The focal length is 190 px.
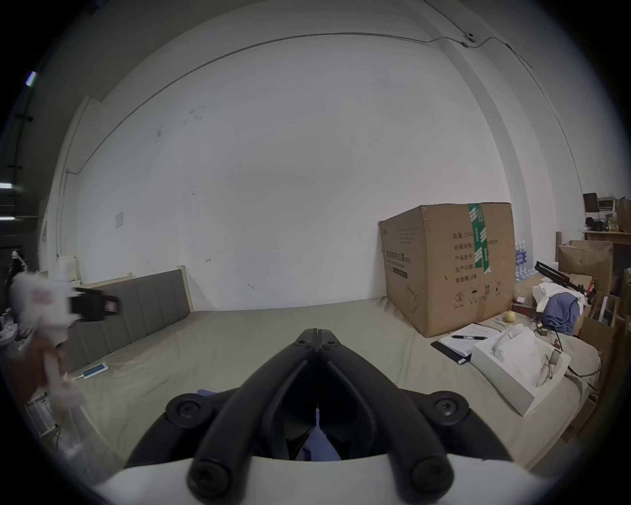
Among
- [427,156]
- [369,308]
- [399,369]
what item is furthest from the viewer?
[427,156]

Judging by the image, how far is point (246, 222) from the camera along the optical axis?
1240 mm

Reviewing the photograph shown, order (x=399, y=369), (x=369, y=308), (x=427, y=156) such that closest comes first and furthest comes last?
(x=399, y=369) < (x=369, y=308) < (x=427, y=156)

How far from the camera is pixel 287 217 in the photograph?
4.002ft

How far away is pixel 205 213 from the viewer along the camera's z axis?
126.2cm

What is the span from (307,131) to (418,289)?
4.096 ft

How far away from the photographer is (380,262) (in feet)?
3.916

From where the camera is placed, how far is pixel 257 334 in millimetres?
835

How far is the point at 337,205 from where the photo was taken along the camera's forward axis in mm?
1196

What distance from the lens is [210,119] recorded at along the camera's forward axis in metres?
1.223

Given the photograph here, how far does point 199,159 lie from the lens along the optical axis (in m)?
1.247

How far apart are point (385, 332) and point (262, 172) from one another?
4.064ft

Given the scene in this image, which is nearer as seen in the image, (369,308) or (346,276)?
(369,308)

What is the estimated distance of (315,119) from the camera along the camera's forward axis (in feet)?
3.843

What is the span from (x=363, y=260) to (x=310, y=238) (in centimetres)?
37.7

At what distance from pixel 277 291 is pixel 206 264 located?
60.5 centimetres

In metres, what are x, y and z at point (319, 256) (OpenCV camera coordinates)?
(0.030, 0.027, 1.218)

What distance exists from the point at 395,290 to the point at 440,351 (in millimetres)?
526

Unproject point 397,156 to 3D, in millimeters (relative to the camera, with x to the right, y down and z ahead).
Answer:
(590, -689, 1149)

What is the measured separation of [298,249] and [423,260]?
2.613ft

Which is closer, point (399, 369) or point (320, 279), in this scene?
point (399, 369)

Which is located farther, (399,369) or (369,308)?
(369,308)

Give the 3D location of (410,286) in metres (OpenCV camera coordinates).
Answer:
(0.426, 0.149, 0.760)
